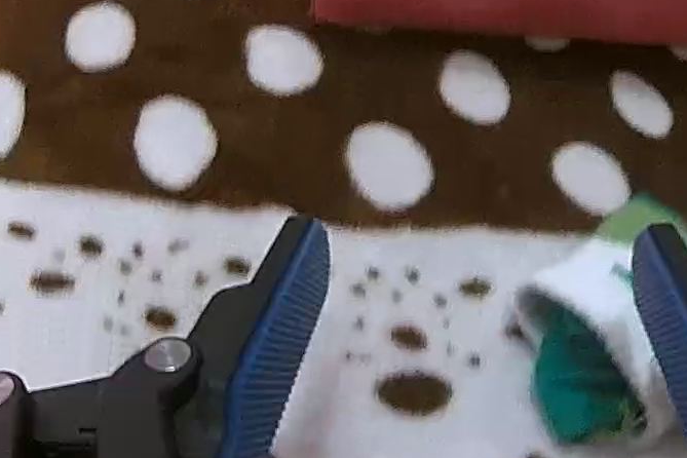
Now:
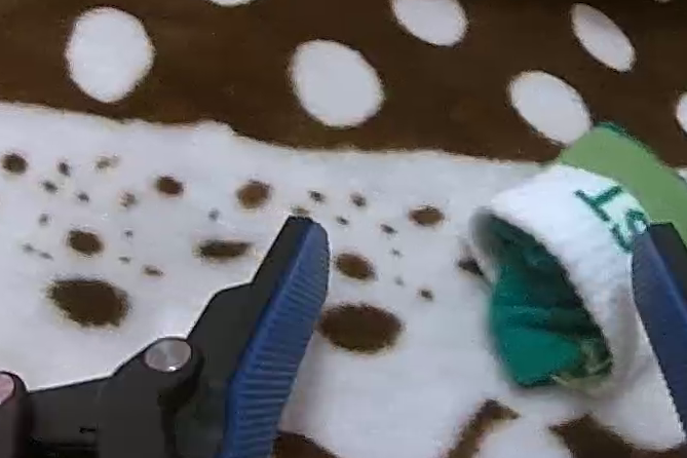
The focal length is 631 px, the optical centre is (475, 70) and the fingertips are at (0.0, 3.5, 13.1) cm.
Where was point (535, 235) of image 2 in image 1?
[575, 303]
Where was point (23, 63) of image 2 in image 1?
[92, 151]
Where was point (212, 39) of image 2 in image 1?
[270, 126]
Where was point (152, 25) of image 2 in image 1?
[214, 113]
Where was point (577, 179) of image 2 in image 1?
[616, 249]
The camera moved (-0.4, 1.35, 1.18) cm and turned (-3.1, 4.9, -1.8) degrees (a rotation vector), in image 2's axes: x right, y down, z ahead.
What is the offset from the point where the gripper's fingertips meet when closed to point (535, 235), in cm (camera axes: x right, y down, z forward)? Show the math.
Same point in image 1: (575, 303)
Lens distortion: too large to triangulate
Depth by eye ~ 13.0 cm
Right of the camera = (x - centre x) * depth / focal length = (535 - 475) * 13.0 / 631 = 1.2 cm
Down from the camera = (y - centre y) * depth / focal length = (235 - 70) * 13.0 / 631 = 3.4 cm
From the fingertips = (right, down, depth) - fingertips = (1.2, 3.4, 13.0) - (0.0, 3.5, 13.1) = (1.2, -0.1, -0.1) cm
Between the fingers? yes
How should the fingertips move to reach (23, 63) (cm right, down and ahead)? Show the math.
Same point in image 1: (92, 151)
Lens distortion: too large to triangulate
Depth by eye ~ 13.7 cm
Right of the camera ~ -12.1 cm
Down from the camera ~ -0.2 cm
From the fingertips = (right, down, depth) - fingertips = (-12.1, -0.2, 13.7) - (0.0, 3.5, 13.1) = (-12.1, -3.7, 0.6) cm
Between the fingers? no
